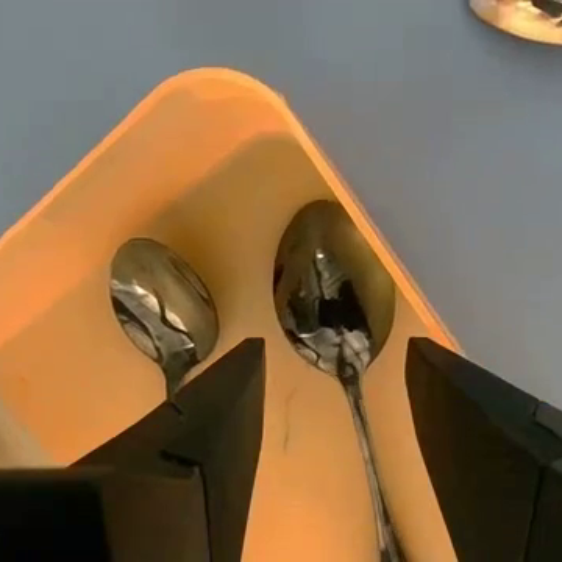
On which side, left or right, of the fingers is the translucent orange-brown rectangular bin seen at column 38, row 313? Left, judging by the image.
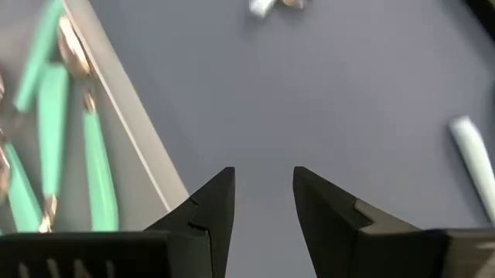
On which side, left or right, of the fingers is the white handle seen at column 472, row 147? Right, judging by the image.
